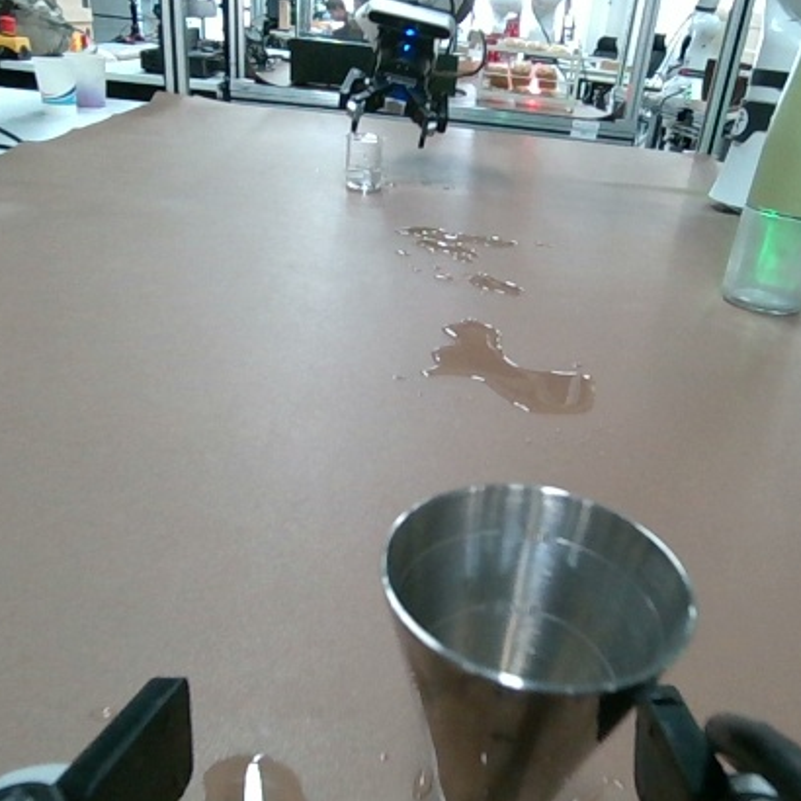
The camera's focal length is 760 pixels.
Q: gripper-frame offset to the jigger seen at column 540, row 604?
A: 1.0 inches to the right, 1.4 inches up and 1.1 inches back to reach the jigger seen at column 540, row 604.
